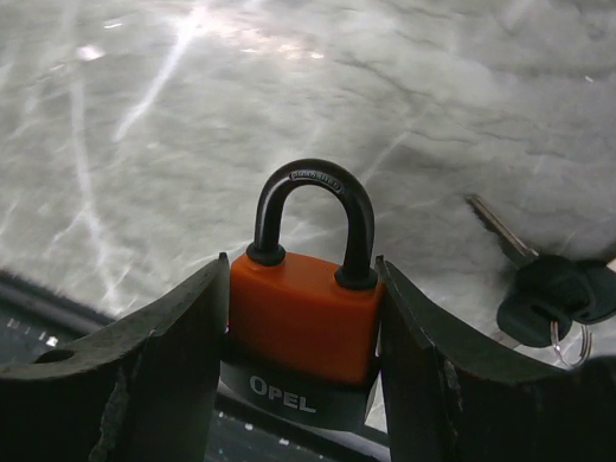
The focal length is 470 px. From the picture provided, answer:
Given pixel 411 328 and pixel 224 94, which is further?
pixel 224 94

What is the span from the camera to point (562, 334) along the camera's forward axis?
0.516ft

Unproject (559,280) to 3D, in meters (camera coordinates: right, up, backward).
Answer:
(0.082, -0.016, -0.151)

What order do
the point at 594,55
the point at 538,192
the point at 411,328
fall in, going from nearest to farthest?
the point at 411,328 < the point at 594,55 < the point at 538,192

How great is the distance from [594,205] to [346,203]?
85mm

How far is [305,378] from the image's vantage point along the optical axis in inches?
4.86

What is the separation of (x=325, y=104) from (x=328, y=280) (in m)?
0.060

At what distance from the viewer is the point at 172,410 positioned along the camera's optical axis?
87 mm

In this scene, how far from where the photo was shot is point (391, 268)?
13.2 centimetres

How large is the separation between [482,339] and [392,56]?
0.291 feet

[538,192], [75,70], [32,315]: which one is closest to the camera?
[538,192]

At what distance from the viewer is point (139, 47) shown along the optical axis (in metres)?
0.157

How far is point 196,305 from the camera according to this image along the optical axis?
0.341 feet

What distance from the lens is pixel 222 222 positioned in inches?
7.41

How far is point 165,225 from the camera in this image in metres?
0.197

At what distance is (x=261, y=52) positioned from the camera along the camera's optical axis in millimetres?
146

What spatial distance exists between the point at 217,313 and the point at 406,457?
58 mm

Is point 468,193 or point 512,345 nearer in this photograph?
point 468,193

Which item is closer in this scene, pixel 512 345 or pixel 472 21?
pixel 472 21

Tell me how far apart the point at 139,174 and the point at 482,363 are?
0.156m

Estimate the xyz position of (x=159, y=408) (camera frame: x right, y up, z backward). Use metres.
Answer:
(-0.025, -0.030, -0.081)

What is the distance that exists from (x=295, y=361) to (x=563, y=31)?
0.373ft

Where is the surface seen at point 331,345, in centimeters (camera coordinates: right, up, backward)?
(0.6, -2.9, -12.0)
